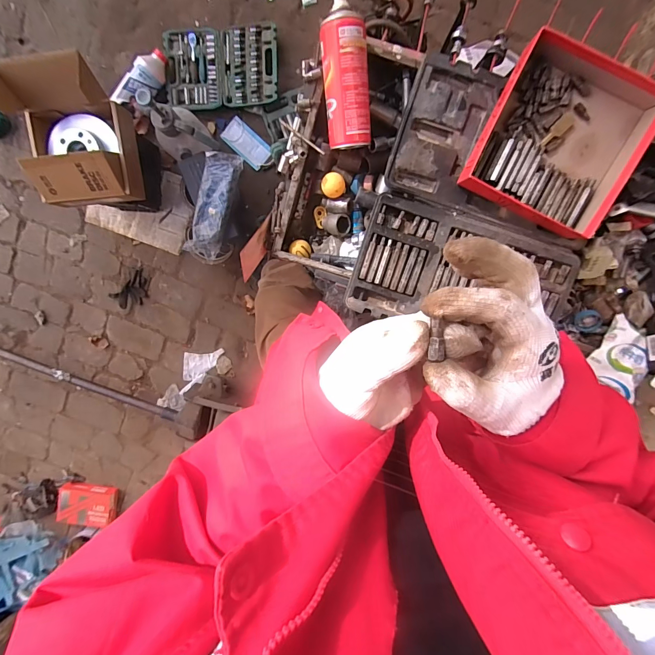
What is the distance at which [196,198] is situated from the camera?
3.550 feet

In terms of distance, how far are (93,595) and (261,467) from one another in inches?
5.09

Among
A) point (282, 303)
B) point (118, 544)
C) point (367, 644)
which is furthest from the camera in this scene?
point (282, 303)

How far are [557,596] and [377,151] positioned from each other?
22.44 inches

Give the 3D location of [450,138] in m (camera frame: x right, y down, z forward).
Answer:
(0.188, -0.289, 0.532)

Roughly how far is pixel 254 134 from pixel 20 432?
4.774 feet

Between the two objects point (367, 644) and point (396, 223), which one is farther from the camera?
point (396, 223)

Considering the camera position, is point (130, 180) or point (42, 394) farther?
point (42, 394)

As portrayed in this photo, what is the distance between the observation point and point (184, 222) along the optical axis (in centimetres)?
128.4

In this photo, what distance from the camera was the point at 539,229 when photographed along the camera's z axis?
545 mm

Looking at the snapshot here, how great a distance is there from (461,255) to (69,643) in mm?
334

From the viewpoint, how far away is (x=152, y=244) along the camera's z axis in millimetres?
1295

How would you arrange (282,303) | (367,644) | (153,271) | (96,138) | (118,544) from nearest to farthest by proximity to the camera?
(367,644)
(118,544)
(282,303)
(96,138)
(153,271)

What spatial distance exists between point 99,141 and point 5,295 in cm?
76.8

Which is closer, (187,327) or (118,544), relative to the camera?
(118,544)

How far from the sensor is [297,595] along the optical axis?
0.17 meters

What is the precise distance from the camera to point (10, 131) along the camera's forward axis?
124.6 centimetres

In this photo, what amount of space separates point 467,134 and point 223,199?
2.462 feet

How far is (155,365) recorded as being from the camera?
1.35 meters

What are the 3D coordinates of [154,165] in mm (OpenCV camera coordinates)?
(-604, -564, 1215)

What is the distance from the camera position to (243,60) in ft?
3.73

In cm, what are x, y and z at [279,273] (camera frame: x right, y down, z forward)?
(-14.1, -15.8, 102.8)

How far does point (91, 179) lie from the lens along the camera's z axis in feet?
3.22
